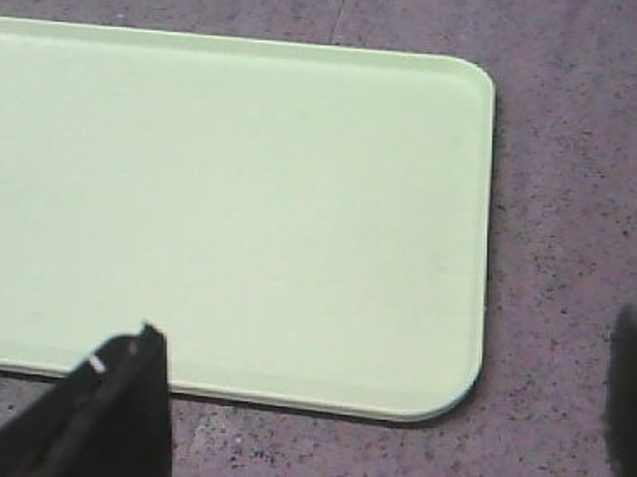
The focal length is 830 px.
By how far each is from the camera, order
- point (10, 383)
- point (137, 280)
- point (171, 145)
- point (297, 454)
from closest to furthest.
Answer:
point (297, 454)
point (10, 383)
point (137, 280)
point (171, 145)

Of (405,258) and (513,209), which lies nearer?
(405,258)

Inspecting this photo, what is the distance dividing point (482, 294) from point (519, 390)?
1.90 inches

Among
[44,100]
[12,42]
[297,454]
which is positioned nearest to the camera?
[297,454]

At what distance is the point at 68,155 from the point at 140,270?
10.1 cm

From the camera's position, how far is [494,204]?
0.449m

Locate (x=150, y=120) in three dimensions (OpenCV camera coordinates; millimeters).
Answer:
(-99, -70, 493)

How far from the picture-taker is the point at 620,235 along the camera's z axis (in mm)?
431

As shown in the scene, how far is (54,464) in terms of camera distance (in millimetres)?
86

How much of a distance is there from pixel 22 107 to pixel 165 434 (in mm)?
437

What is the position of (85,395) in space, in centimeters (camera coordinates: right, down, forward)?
(-2.6, 1.7, 9.8)

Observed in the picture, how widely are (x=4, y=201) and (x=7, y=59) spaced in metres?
0.144

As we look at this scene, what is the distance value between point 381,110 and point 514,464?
234mm

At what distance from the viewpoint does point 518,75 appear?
0.534 m

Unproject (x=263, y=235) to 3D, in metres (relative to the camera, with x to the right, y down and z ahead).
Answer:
(-0.028, -0.002, 0.431)

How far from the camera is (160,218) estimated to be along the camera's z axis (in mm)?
439

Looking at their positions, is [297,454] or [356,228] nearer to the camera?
[297,454]

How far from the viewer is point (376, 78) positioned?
524mm

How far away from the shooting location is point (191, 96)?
510mm

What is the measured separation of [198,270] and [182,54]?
0.632 feet

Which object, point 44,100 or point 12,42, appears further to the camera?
point 12,42

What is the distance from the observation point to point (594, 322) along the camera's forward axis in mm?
392

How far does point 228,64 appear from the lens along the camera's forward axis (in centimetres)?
53.6
